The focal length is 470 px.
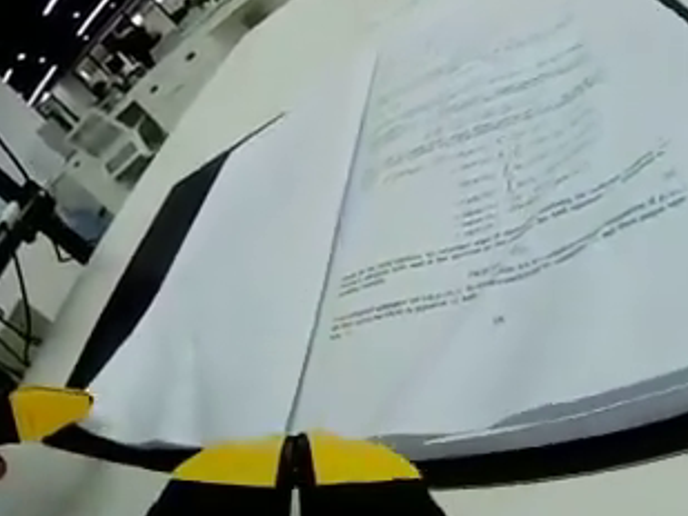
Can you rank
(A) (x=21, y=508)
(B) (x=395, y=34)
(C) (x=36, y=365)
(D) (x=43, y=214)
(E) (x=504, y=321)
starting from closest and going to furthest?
(E) (x=504, y=321), (A) (x=21, y=508), (B) (x=395, y=34), (C) (x=36, y=365), (D) (x=43, y=214)

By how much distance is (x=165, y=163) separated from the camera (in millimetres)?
639

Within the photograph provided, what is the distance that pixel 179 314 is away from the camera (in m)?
0.283

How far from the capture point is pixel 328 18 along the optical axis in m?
0.595

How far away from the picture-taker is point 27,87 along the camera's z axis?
14.396ft

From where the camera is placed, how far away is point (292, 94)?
17.83 inches

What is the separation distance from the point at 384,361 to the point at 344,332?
26mm

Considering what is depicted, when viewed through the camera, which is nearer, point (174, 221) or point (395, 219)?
point (395, 219)

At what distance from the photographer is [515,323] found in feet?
0.436

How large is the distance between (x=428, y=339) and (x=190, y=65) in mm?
2727

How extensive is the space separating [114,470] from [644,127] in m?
0.301

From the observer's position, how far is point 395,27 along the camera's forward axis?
1.298 feet

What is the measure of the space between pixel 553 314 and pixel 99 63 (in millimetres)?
5720

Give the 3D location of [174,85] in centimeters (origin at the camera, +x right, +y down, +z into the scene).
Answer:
(-100.0, -103.9, 256.3)

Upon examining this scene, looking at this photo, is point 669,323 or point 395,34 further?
point 395,34

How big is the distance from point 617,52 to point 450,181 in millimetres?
101

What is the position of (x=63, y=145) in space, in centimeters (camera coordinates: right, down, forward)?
(-224.0, -89.8, 322.7)

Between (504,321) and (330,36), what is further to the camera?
(330,36)

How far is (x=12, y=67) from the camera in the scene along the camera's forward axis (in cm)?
420.1

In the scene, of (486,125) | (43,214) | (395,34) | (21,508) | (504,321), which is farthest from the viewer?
(43,214)

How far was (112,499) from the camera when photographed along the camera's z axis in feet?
0.687

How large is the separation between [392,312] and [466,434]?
58mm

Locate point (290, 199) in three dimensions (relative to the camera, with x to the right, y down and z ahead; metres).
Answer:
(-0.032, -0.036, 0.285)
